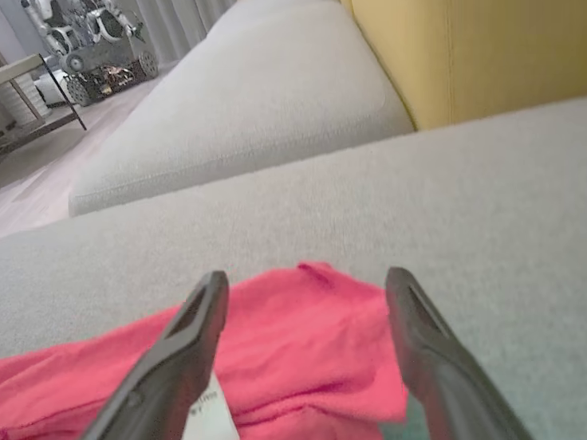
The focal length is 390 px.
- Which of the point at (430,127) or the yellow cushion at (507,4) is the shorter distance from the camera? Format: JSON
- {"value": "yellow cushion at (507,4)"}
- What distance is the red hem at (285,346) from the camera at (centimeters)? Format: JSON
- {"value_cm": 16.7}
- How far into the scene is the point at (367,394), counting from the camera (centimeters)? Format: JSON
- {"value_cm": 14.1}
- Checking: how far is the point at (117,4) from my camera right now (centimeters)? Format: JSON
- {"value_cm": 309.4}
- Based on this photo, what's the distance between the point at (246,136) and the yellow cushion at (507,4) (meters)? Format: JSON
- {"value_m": 0.345}
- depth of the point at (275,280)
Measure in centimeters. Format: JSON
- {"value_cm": 20.1}
